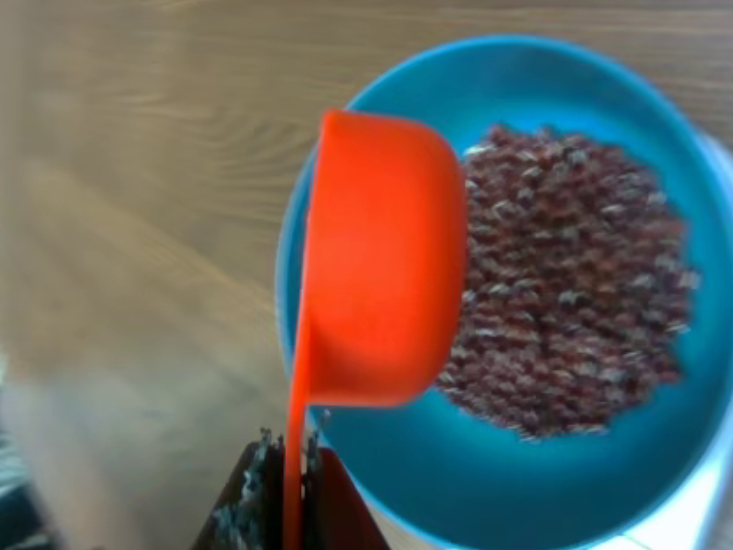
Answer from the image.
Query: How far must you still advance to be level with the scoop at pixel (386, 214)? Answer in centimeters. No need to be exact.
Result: 2 centimeters along the approach axis.
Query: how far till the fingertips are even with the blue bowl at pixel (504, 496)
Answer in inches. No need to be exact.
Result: Approx. 3 inches.
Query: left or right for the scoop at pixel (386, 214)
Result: Right.
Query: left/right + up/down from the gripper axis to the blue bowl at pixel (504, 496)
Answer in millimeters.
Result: Move the gripper 71 millimeters to the right and 89 millimeters down.
